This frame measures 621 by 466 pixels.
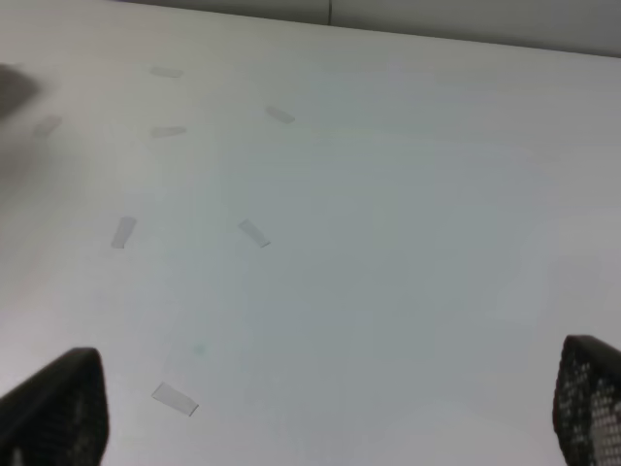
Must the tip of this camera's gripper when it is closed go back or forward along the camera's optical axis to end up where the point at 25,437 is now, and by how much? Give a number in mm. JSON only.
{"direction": "back", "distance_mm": 31}

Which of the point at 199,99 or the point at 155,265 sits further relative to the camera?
the point at 199,99

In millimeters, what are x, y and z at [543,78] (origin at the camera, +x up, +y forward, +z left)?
(161, 599, -239)

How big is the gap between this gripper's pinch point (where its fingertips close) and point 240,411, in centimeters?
27.0

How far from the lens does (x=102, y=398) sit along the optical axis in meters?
0.117

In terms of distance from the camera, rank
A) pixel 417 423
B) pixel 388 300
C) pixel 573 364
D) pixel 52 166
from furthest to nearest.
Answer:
pixel 52 166
pixel 388 300
pixel 417 423
pixel 573 364

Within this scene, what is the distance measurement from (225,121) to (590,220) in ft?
1.074

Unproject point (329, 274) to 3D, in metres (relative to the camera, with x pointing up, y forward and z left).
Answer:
(-0.028, 0.442, -0.016)

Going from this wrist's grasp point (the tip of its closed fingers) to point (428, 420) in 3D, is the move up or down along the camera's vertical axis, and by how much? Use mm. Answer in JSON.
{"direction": "down", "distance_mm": 85}

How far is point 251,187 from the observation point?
1.625 ft

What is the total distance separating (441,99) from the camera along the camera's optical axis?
57.5cm

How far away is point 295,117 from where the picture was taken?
1.816ft

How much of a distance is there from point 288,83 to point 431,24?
7.15 inches

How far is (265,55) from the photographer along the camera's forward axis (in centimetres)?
61.4

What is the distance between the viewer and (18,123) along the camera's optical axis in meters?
0.535

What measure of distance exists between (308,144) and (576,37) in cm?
32.6

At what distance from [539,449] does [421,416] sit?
0.238 ft

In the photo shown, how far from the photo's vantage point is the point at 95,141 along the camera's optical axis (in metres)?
0.523

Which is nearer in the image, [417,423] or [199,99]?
[417,423]

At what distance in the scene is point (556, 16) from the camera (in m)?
0.613

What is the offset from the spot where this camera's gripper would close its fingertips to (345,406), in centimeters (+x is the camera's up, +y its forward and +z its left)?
(-7.8, 25.7, -1.9)

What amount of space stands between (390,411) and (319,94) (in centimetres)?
32.4

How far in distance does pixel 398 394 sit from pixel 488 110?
1.025ft

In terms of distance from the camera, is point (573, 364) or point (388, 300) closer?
point (573, 364)

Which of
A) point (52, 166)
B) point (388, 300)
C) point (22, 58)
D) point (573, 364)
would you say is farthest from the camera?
point (22, 58)

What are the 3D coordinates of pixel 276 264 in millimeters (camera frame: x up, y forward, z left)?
(-21, 446, 25)

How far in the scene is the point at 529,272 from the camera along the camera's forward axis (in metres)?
0.446
